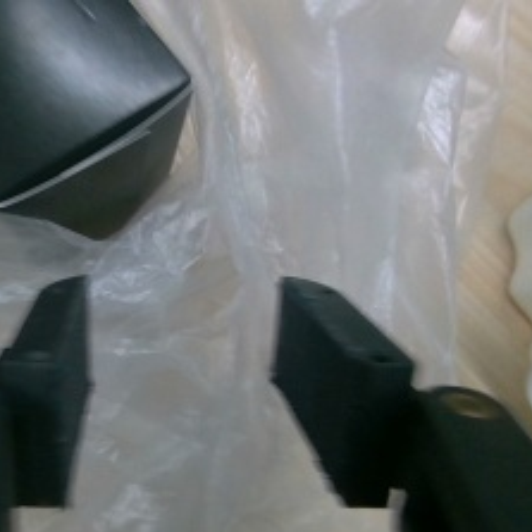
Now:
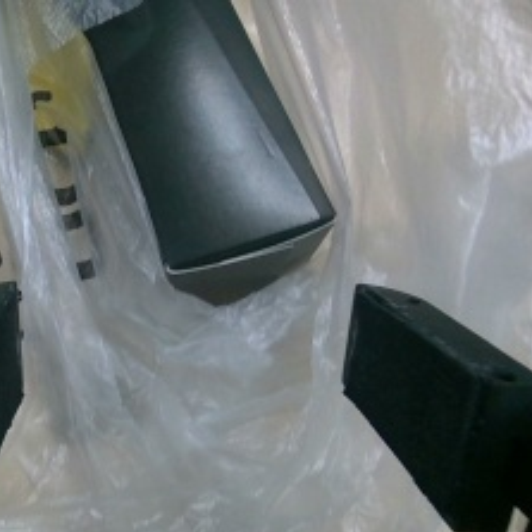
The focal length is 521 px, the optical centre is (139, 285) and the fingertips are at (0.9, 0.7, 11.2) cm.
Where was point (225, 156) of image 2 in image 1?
[28, 32]
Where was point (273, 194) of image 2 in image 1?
[104, 68]
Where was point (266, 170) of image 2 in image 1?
[88, 40]
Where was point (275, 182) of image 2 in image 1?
[103, 52]
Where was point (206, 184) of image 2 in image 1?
[12, 75]
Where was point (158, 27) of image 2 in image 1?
out of view
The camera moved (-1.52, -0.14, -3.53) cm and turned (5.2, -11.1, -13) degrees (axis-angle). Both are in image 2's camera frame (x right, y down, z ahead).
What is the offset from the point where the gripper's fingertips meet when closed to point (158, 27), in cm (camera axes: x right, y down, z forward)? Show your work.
Same point in image 1: out of view, so can't triangulate
Estimated depth ≈ 16.8 cm
Right of the camera = (x - centre x) · depth / focal length = (158 - 139) · 16.8 / 521 = 0.6 cm
Down from the camera = (y - centre y) · depth / focal length = (27 - 285) · 16.8 / 521 = -8.3 cm
Offset = (right, down, depth) - fingertips = (0.6, -8.3, 16.8) - (0.9, 0.7, 11.2) = (-0.3, -9.0, 5.6) cm
Between the fingers? no
